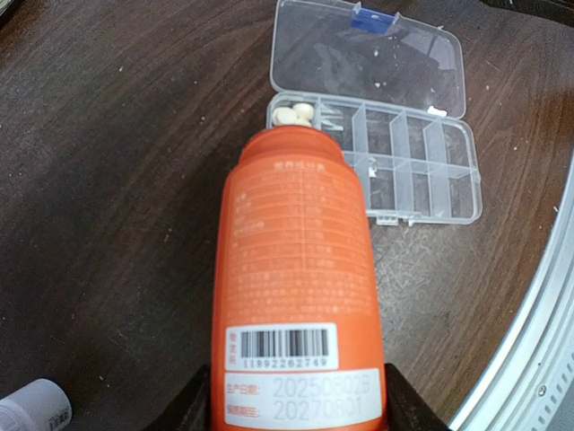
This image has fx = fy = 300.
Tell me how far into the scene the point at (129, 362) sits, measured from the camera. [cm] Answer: roughly 13.5 cm
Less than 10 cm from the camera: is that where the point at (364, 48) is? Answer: no
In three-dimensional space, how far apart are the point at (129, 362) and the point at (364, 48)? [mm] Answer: roughly 243 mm
